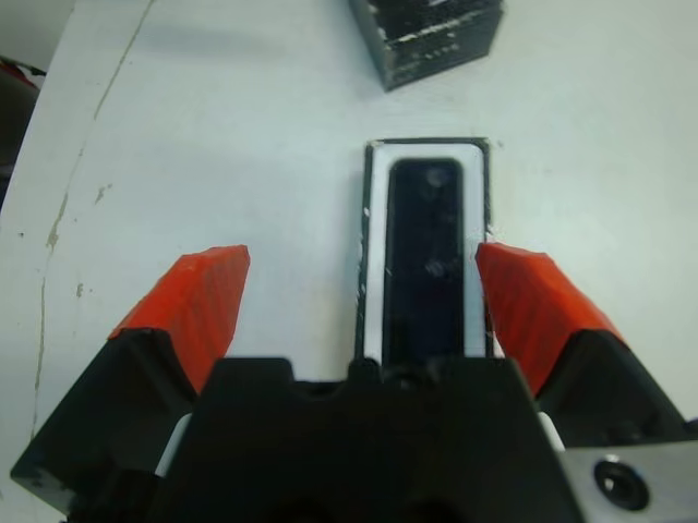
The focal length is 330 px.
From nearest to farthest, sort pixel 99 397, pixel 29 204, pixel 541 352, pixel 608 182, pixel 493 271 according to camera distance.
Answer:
1. pixel 99 397
2. pixel 541 352
3. pixel 493 271
4. pixel 608 182
5. pixel 29 204

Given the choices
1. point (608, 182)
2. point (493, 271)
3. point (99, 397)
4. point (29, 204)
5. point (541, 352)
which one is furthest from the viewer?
point (29, 204)

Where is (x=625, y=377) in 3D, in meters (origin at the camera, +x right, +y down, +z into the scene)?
(0.053, 0.019, 0.064)

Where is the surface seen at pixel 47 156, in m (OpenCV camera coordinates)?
(-0.174, -0.070, 0.177)

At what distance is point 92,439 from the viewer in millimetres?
58

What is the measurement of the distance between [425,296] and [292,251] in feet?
0.22

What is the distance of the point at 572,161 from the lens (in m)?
0.15

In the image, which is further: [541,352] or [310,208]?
[310,208]

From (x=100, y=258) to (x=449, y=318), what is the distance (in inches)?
6.61

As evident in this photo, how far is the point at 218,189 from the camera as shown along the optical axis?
0.528ft

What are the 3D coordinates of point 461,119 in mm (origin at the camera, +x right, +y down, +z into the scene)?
(49, -79, 157)

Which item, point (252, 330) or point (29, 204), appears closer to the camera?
point (252, 330)

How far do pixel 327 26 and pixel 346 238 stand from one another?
121 millimetres

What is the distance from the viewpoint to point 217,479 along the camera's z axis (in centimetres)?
4.3

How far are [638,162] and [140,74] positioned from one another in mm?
260

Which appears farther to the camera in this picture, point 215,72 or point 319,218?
point 215,72

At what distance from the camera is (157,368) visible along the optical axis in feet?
0.24

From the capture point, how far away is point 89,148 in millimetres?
175

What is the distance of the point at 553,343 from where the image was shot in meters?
0.08

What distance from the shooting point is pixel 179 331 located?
0.253 ft

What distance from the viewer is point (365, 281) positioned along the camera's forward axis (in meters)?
0.12

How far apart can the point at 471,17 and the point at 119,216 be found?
0.622 ft

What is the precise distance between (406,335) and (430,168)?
0.07 meters
